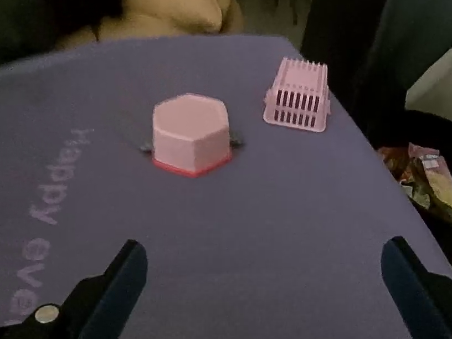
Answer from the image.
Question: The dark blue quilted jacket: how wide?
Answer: I can't spot any dark blue quilted jacket.

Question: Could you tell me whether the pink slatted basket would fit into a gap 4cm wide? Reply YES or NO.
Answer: NO.

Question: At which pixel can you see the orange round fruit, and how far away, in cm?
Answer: I can't see the orange round fruit here.

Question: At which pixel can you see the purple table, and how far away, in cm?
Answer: (211,302), 17.9cm

